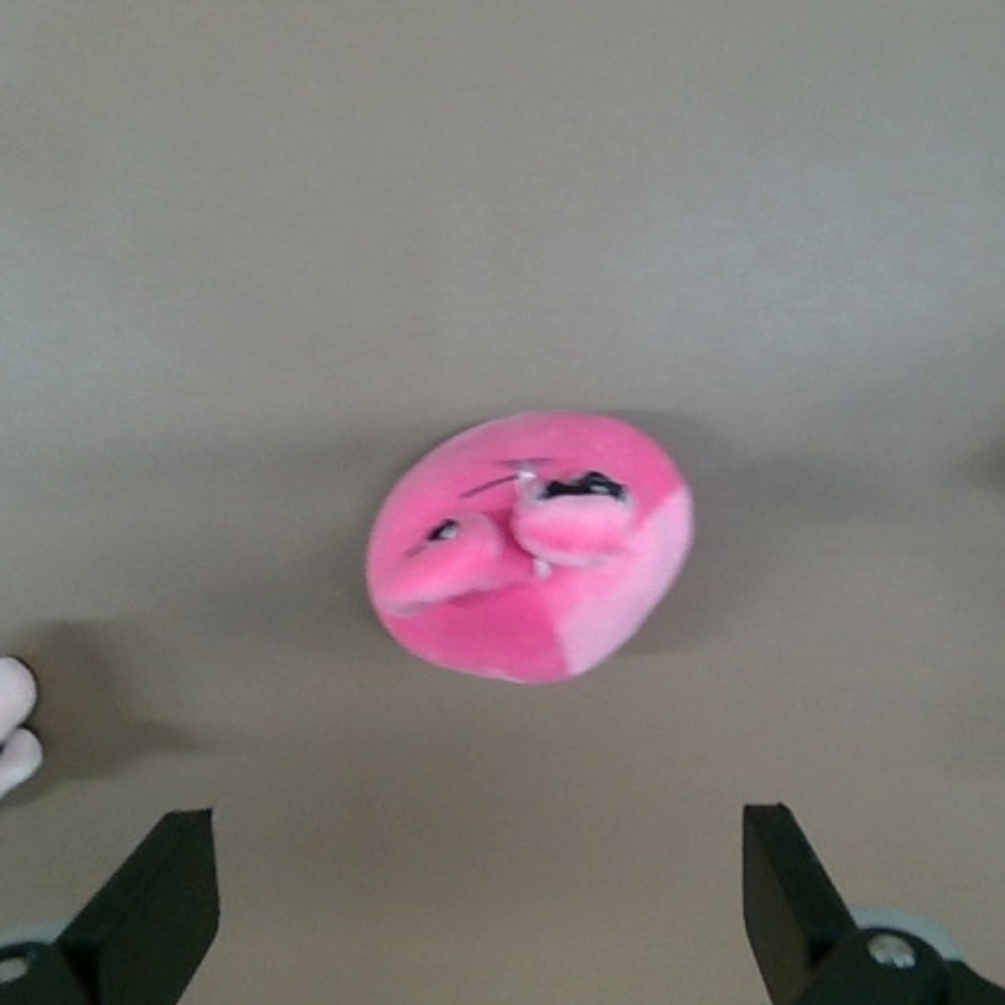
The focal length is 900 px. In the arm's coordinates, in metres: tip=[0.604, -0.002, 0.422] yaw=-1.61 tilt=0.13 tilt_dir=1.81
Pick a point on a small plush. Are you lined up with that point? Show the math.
Small plush: at (531, 540)
Where the gripper would land: (580, 551)
Offset right in the image ≈ -0.022 m
Offset up in the image ≈ 0.004 m
Image right, in the arm's axes = (cos(yaw), sin(yaw)) = (cos(-1.61), sin(-1.61)) = (-0.039, -0.999)
Image up, in the arm's axes = (-sin(yaw), cos(yaw)) = (0.999, -0.039)
Move = offset right · image right + offset up · image up = -0.022 · (-0.039, -0.999) + 0.004 · (0.999, -0.039) = (0.005, 0.022) m
Target = tip + move = (0.604, -0.002) + (0.005, 0.022) = (0.609, 0.020) m
Distance to move = √(0.005² + 0.022²) = 0.023 m
Lined up (within 0.02 m)? 0.023 ≥ 0.02, so no
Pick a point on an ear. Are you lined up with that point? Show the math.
Ear: at (455, 561)
Where the gripper would land: (580, 551)
Offset right in the image ≈ -0.054 m
Offset up in the image ≈ -0.003 m
Image right, in the arm's axes = (cos(yaw), sin(yaw)) = (cos(-1.61), sin(-1.61)) = (-0.039, -0.999)
Image up, in the arm's axes = (-sin(yaw), cos(yaw)) = (0.999, -0.039)
Move = offset right · image right + offset up · image up = -0.054 · (-0.039, -0.999) + (-0.003) · (0.999, -0.039) = (-0.001, 0.054) m
Target = tip + move = (0.604, -0.002) + (-0.001, 0.054) = (0.603, 0.052) m
Distance to move = √((-0.001)² + 0.054²) = 0.054 m
Lined up (within 0.02 m)? 0.054 ≥ 0.02, so no
